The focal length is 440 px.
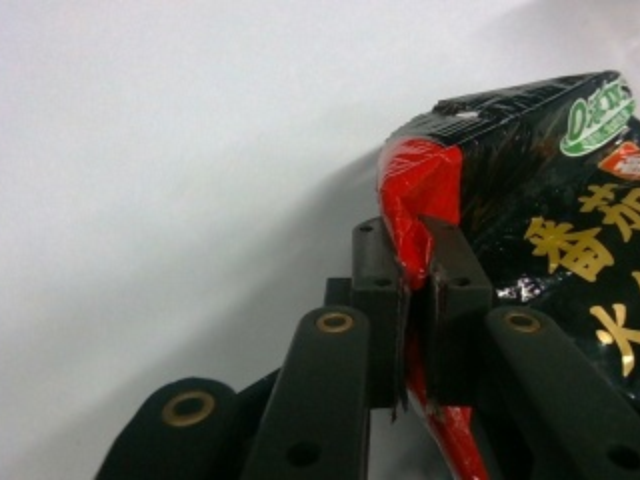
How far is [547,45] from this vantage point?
8.21 inches

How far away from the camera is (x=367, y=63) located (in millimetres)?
195

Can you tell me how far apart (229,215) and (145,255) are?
0.030 meters

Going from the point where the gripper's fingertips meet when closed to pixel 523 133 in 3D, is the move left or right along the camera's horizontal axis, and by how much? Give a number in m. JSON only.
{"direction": "right", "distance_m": 0.031}

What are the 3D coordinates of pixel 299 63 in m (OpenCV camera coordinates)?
(-0.009, -0.078, 0.192)

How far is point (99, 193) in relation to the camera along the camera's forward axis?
15.7cm

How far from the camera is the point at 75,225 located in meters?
0.151

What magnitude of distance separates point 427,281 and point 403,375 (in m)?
0.019

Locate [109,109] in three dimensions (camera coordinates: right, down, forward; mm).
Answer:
(-80, -50, 175)

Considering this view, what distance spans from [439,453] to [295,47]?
0.565 ft

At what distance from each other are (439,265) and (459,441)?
0.038 meters

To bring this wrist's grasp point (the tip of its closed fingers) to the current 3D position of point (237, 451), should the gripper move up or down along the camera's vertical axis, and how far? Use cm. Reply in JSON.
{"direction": "down", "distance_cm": 2.0}

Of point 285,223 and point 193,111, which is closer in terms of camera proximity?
point 285,223

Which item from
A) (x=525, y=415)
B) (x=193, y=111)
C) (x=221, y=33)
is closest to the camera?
(x=525, y=415)

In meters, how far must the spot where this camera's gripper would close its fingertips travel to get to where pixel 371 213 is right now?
0.050

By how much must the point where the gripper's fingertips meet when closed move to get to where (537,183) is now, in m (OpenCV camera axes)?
(0.042, -0.024, 0.009)

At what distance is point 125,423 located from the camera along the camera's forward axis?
0.408ft

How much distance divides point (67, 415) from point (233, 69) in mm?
140

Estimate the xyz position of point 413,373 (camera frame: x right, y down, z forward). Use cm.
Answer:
(1.9, 2.7, 8.8)

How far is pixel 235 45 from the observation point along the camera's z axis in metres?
0.195

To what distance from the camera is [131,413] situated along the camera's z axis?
0.126 meters

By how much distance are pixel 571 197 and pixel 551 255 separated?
0.027 metres

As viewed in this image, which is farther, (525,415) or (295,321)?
(295,321)

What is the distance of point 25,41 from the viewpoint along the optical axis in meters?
0.188

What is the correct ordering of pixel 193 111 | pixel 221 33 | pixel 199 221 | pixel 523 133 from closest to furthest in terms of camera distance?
pixel 523 133 → pixel 199 221 → pixel 193 111 → pixel 221 33

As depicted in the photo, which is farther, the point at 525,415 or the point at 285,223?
the point at 285,223

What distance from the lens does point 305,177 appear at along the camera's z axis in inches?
6.48
